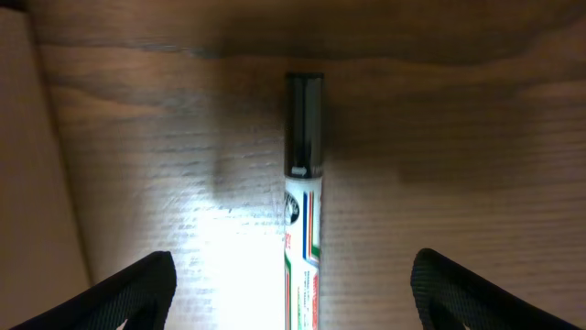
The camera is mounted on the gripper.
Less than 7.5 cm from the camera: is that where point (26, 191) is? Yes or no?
no

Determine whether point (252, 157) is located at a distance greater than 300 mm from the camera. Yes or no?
no

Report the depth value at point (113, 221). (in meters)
0.130 m

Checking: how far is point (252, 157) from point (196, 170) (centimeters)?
2.4 cm

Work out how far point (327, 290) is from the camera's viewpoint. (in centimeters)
13.9 cm

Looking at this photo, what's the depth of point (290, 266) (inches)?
4.7 in

